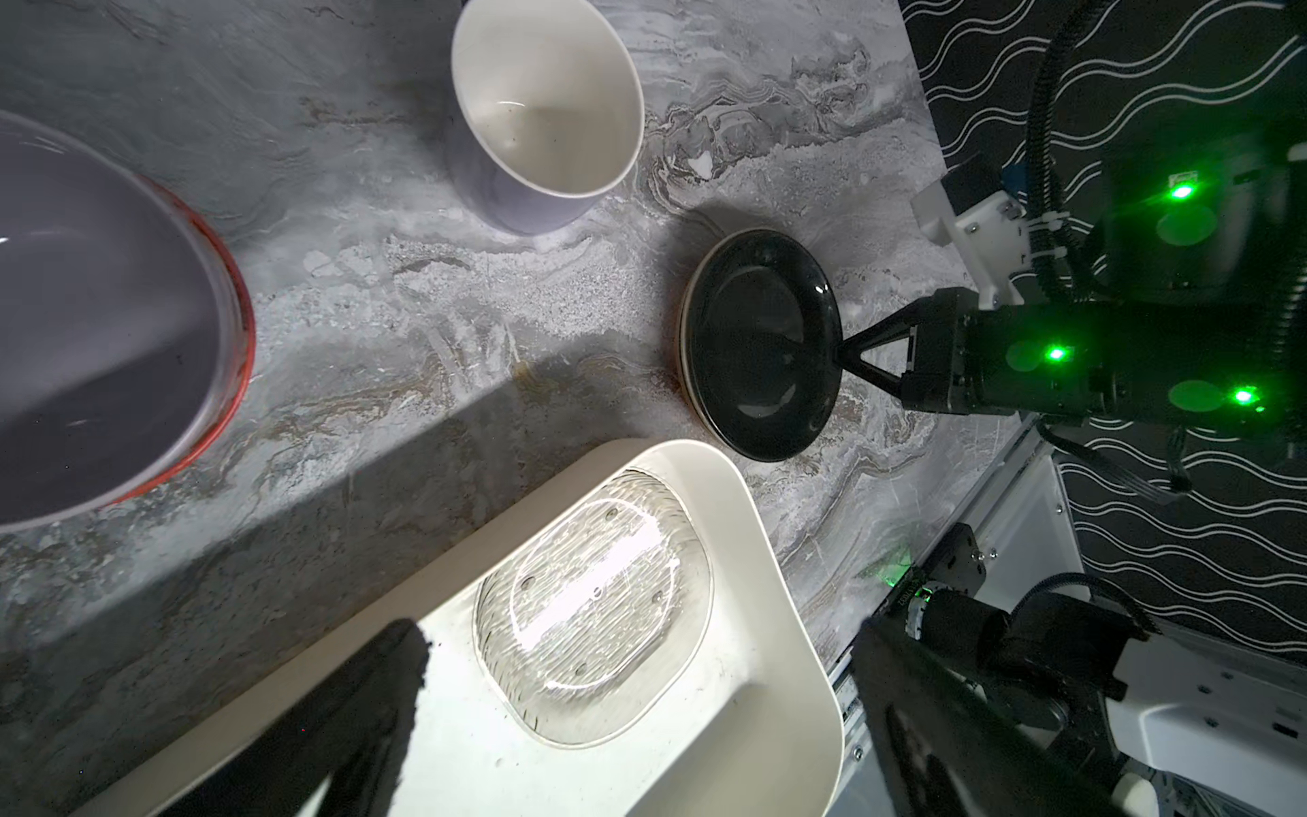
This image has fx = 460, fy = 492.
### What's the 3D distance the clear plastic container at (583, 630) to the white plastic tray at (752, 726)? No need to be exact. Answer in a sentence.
Measured point to point, the clear plastic container at (583, 630) and the white plastic tray at (752, 726) are 16 cm apart.

